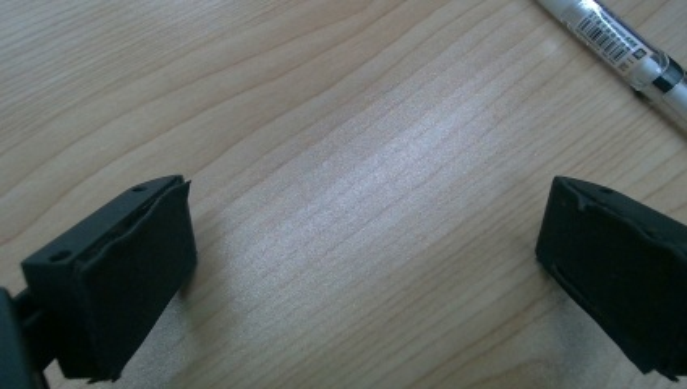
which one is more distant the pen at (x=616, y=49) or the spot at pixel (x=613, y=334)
The pen at (x=616, y=49)
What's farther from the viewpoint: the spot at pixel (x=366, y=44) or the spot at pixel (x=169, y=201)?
The spot at pixel (x=366, y=44)
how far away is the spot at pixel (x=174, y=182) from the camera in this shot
Approx. 7.9 centimetres
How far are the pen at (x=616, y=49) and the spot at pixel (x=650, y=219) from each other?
Approx. 8.2 centimetres
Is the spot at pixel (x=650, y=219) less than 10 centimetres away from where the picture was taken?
Yes
